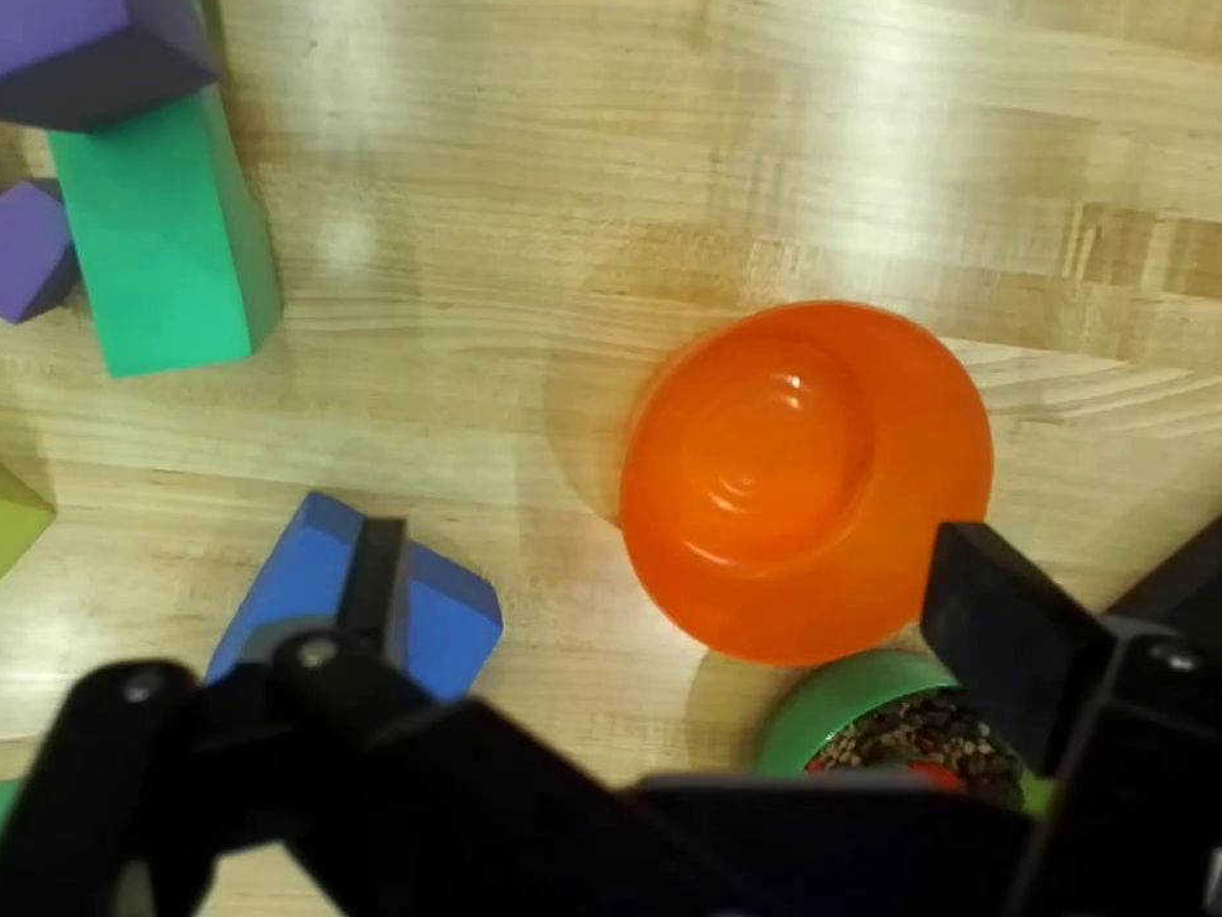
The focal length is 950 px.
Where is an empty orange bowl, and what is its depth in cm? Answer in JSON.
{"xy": [805, 476], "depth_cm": 34.6}
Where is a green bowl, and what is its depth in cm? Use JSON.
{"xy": [836, 704], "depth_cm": 33.5}
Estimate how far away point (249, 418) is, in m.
0.32
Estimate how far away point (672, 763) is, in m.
0.38
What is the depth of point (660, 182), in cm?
31.7
